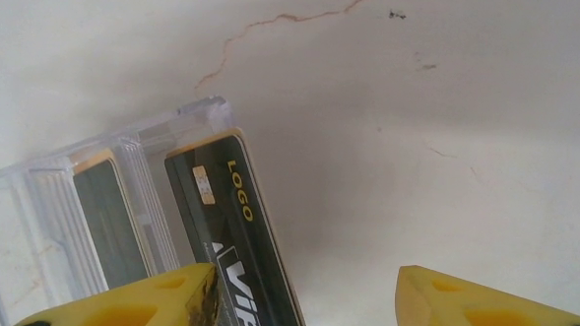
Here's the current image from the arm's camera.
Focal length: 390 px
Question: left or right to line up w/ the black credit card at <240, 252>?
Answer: Left.

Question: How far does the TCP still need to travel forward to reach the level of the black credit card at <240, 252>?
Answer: 0.016 m.

